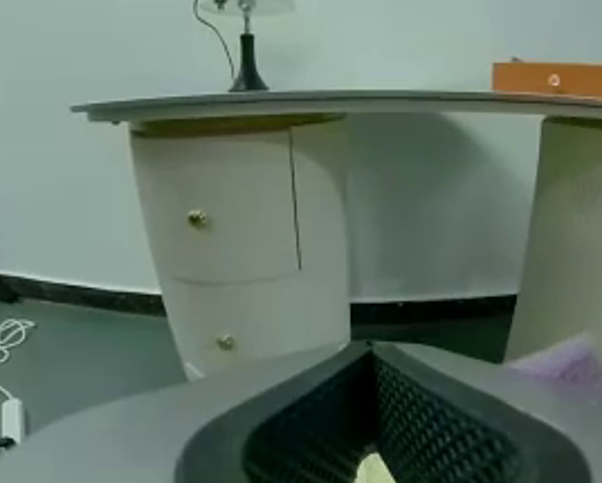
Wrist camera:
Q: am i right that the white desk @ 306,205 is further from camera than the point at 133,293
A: no
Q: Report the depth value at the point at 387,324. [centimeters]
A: 112.9
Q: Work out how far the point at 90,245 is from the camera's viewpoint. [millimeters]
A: 1209
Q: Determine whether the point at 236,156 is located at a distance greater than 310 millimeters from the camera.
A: yes
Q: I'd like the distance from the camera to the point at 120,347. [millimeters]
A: 1125
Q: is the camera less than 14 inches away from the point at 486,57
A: no
